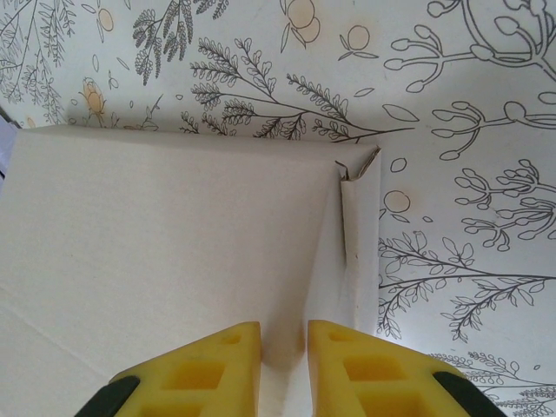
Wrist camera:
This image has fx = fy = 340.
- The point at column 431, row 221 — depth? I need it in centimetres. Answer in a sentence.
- In this image, the depth of the point at column 431, row 221 is roughly 12 centimetres.
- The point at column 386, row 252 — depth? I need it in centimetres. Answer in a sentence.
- In this image, the depth of the point at column 386, row 252 is roughly 13 centimetres.
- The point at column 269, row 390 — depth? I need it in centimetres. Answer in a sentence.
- In this image, the depth of the point at column 269, row 390 is roughly 9 centimetres.
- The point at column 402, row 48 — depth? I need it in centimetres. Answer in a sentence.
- In this image, the depth of the point at column 402, row 48 is roughly 10 centimetres.
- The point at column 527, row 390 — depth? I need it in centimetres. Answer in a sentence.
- In this image, the depth of the point at column 527, row 390 is roughly 13 centimetres.
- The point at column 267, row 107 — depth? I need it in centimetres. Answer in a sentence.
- In this image, the depth of the point at column 267, row 107 is roughly 13 centimetres.
